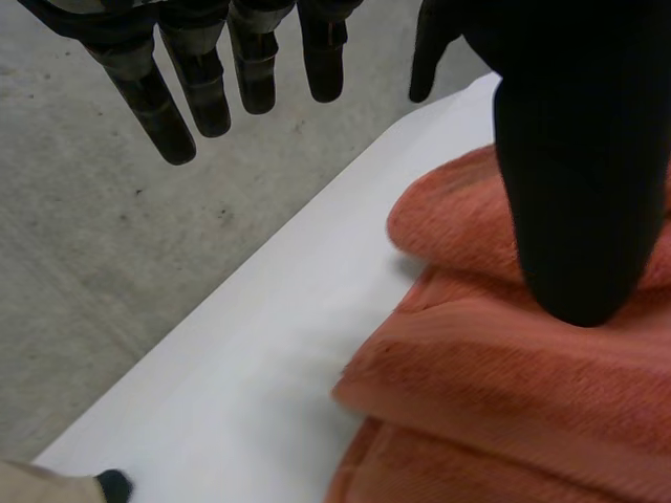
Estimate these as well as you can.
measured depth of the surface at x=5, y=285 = 449 millimeters
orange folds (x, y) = x=514, y=378
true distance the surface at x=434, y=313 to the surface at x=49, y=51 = 536 millimeters
